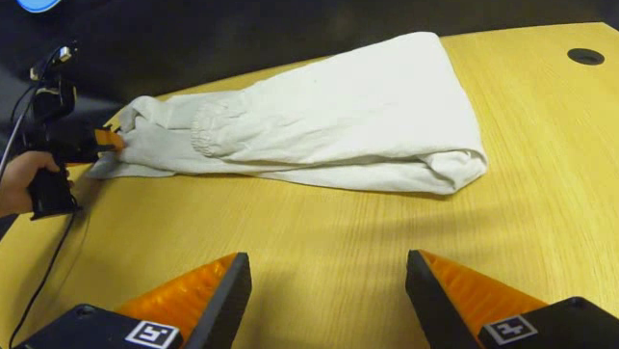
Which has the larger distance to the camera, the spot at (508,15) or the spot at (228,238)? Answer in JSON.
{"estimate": "spot at (508,15)"}
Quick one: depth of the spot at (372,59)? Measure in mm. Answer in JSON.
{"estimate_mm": 292}
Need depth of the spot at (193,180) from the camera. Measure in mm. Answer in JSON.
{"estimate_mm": 330}
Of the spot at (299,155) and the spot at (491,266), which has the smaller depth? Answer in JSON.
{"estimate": "spot at (491,266)"}
